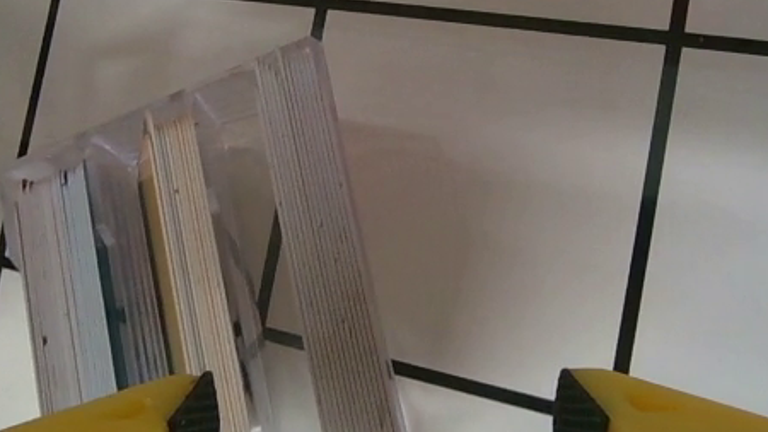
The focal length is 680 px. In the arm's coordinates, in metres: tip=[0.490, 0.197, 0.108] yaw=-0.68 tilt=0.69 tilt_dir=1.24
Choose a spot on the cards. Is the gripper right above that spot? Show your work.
Cards: pixel (337, 306)
Where the gripper would land: (476, 343)
Offset right in the picture: about -0.016 m
Offset up in the picture: about 0.013 m
Picture right, in the arm's axes = (cos(yaw), sin(yaw)) = (cos(-0.68), sin(-0.68)) = (0.778, -0.629)
Picture up, in the arm's axes = (-sin(yaw), cos(yaw)) = (0.629, 0.778)
Move = offset right * picture right + offset up * picture up = -0.016 * (0.778, -0.629) + 0.013 * (0.629, 0.778) = (-0.004, 0.020) m
Goal = tip + move = (0.490, 0.197) + (-0.004, 0.020) = (0.486, 0.217) m
Length of the move = sqrt((-0.004)^2 + 0.020^2) = 0.02040 m
Lined up (within 0.02 m)? 0.02040 >= 0.02, so no
